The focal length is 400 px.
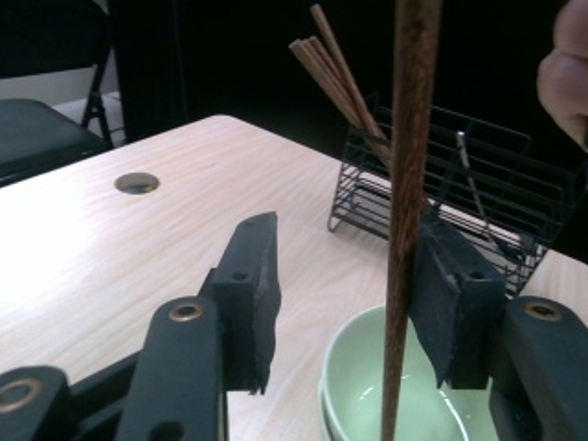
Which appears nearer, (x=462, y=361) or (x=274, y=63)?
(x=462, y=361)

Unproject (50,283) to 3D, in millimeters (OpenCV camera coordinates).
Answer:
(-204, 53, 337)

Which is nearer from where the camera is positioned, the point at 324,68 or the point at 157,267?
the point at 324,68

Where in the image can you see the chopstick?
(410, 138)

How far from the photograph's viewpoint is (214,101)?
4.951ft

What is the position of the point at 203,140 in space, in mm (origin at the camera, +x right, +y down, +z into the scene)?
(-135, -119, 594)

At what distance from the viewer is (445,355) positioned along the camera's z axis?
0.077 metres

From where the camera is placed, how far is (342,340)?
237 mm

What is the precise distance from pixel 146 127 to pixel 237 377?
1673 millimetres

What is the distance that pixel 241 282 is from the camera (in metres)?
0.075

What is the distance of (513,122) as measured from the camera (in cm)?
90.8

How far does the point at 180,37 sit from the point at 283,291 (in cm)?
134.2

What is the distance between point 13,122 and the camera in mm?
1013

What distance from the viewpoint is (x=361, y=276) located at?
0.402 metres

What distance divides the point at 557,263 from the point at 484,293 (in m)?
0.501

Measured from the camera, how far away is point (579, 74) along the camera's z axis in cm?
11.2

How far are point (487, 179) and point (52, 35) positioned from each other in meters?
0.889

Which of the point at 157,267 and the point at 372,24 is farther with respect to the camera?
the point at 372,24
